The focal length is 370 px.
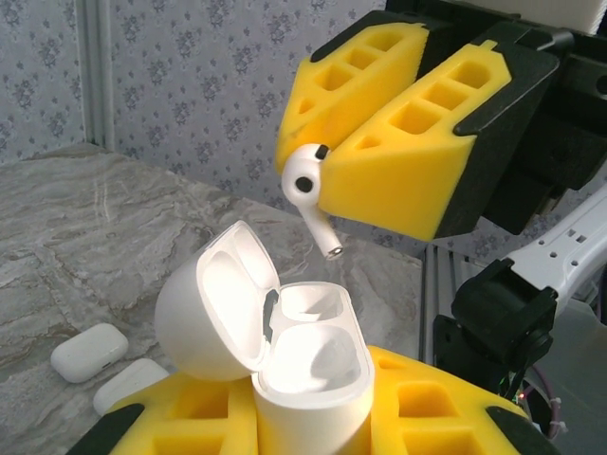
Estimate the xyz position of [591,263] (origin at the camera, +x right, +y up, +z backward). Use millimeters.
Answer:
(265, -34, -344)

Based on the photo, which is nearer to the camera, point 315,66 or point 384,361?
point 384,361

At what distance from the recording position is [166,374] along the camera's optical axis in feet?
1.103

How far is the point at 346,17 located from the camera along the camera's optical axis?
0.591 metres

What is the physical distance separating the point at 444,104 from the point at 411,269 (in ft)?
1.777

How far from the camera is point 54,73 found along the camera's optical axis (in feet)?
2.223

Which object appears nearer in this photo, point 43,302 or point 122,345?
point 122,345

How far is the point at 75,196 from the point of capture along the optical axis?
1.900 ft

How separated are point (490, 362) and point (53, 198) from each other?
0.631 m

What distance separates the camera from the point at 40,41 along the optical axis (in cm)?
63.4

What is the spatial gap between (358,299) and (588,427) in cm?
29.6

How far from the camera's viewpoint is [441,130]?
0.300 ft

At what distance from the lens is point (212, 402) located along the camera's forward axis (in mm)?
68

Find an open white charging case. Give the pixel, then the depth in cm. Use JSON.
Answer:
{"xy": [307, 370], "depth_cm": 6.7}

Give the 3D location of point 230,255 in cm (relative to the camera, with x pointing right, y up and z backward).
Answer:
(-1.6, -0.6, -7.8)

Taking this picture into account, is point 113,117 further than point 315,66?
Yes

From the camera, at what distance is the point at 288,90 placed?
0.667m

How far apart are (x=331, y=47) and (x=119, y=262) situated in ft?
1.460

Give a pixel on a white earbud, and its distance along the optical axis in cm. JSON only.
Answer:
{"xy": [307, 177], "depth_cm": 9.7}
